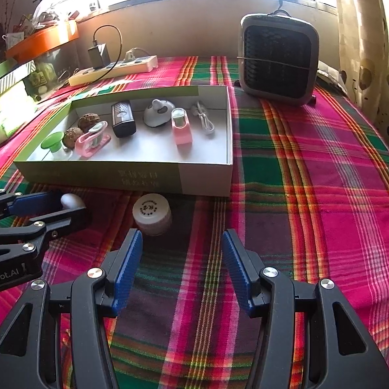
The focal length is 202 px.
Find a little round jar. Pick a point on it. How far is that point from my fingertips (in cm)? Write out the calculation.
Where the fingertips would meet: at (181, 238), depth ~ 12.9 cm
Little round jar: at (152, 214), depth ~ 13.7 cm
Forward = object depth - fingertip depth = 13.7 - 12.9 = 0.8 cm
Right of the fingertips ~ -2.0 cm
Down from the fingertips ~ -1.5 cm
Distance = sqrt(forward**2 + right**2 + down**2) = sqrt(0.8**2 + (-2.0)**2 + (-1.5)**2) = 2.6 cm
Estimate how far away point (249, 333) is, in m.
0.091
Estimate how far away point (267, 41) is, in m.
0.200
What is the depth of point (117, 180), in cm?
16.5
